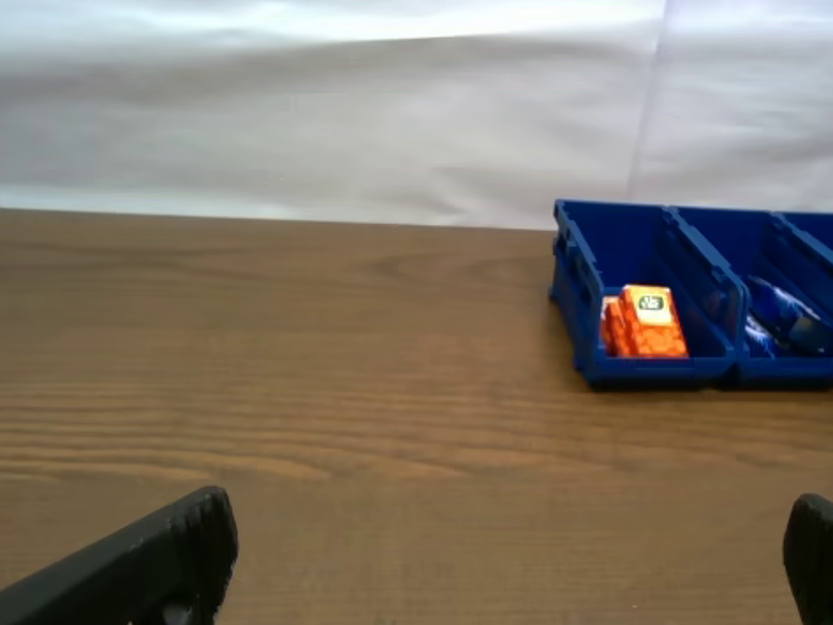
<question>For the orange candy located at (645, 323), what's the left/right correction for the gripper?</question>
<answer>Right by 8.3 cm</answer>
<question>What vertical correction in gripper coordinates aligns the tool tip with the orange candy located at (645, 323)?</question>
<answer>Down by 10.7 cm</answer>
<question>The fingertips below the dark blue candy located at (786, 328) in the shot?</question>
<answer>Yes</answer>
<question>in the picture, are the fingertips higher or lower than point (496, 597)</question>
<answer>Higher</answer>
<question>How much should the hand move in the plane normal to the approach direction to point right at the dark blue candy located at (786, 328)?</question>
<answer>Right by 19.2 cm; down by 12.1 cm</answer>
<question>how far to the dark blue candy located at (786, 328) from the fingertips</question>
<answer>~38.6 cm</answer>
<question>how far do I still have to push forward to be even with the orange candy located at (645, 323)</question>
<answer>~28.8 cm</answer>
